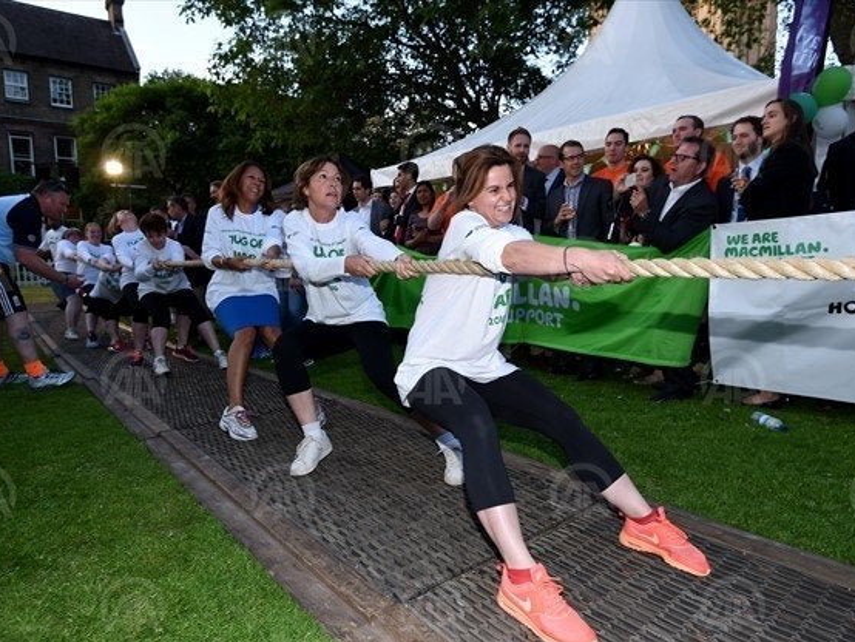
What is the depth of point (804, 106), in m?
6.129
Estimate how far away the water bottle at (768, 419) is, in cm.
439.8
